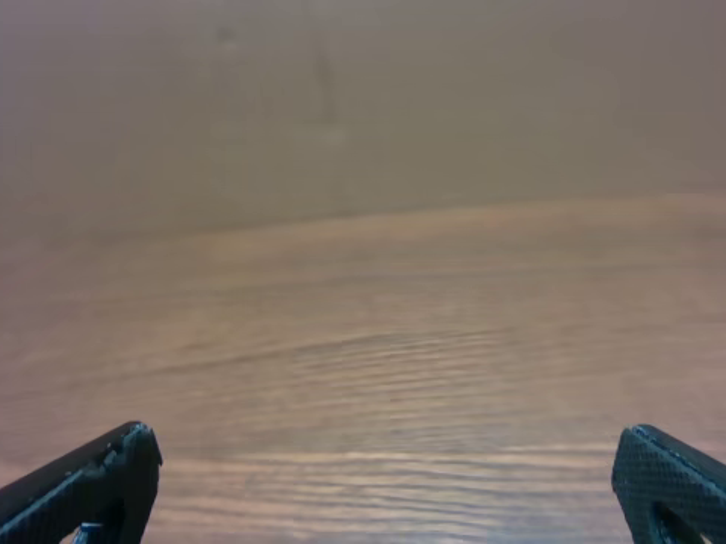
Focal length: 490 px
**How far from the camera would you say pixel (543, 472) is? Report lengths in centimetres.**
Around 27.7 centimetres.

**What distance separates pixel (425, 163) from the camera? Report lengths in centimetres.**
I'd estimate 59.8 centimetres.

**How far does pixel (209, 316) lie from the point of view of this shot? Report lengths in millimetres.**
The depth is 482 millimetres.

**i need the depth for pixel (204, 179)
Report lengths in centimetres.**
The camera is 63.7 centimetres from pixel (204, 179).

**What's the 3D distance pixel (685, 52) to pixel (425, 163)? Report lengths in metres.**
They're about 0.303 metres apart.

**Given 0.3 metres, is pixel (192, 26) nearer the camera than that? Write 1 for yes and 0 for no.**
0

